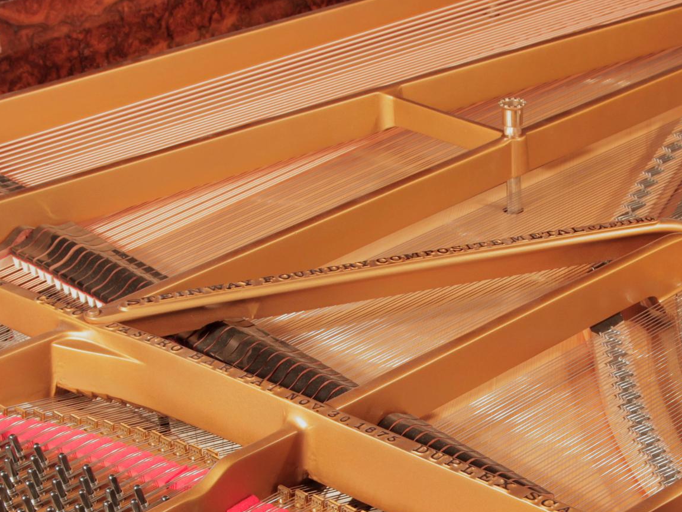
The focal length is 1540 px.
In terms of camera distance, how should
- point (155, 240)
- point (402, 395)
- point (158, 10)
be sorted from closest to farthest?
point (402, 395), point (155, 240), point (158, 10)

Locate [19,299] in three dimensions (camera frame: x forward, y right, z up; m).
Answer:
(2.46, -0.51, -0.07)

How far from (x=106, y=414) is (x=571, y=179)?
134cm

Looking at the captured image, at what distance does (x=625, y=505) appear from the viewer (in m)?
2.30

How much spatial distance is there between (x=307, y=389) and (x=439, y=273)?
41 centimetres

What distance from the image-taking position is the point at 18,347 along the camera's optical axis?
2.36m

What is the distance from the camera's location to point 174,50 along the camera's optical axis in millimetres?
3487

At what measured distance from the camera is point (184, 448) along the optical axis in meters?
2.27

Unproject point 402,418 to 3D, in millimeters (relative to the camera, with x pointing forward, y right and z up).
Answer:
(2314, 93, -246)

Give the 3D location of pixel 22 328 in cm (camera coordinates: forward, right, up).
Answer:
(249, -51, -12)

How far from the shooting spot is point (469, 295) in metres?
2.90

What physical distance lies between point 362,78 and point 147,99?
49 cm

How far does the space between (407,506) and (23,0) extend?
180cm

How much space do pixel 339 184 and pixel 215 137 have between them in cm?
30

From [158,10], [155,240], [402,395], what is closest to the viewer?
[402,395]

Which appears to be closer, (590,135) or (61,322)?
(61,322)

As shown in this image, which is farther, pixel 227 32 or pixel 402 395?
pixel 227 32

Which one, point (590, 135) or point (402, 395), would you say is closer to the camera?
point (402, 395)

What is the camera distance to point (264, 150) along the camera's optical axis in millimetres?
3190

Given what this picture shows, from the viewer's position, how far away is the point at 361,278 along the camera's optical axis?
267cm

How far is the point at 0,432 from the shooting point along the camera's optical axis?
2329 mm

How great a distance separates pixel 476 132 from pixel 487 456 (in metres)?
0.97

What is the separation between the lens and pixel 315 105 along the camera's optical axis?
3357 mm
